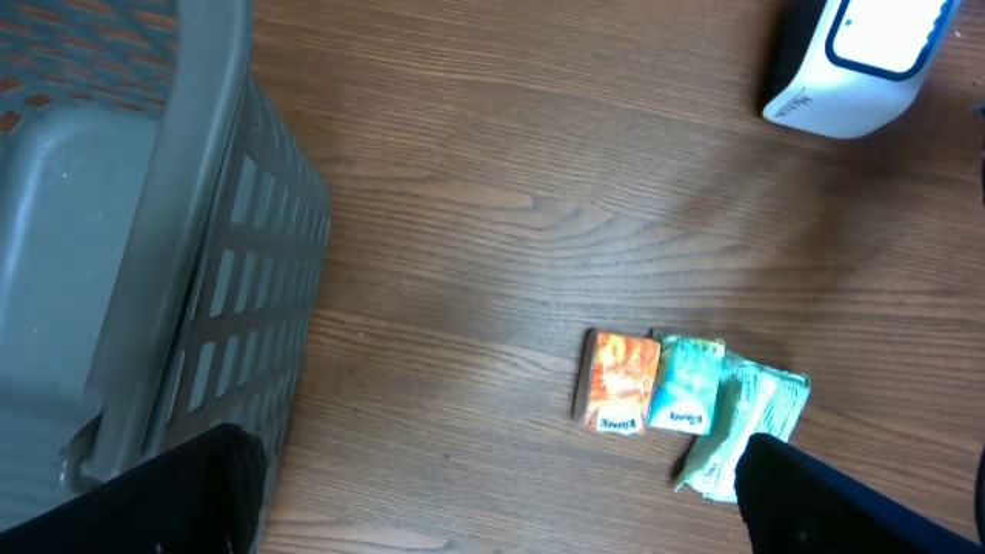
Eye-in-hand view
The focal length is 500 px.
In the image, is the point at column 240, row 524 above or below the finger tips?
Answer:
below
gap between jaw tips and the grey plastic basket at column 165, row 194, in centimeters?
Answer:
roughly 9.5 centimeters
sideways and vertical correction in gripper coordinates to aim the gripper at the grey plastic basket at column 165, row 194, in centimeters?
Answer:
7.6 centimeters to the left and 3.9 centimeters up
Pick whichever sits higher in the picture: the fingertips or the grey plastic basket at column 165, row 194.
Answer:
the grey plastic basket at column 165, row 194
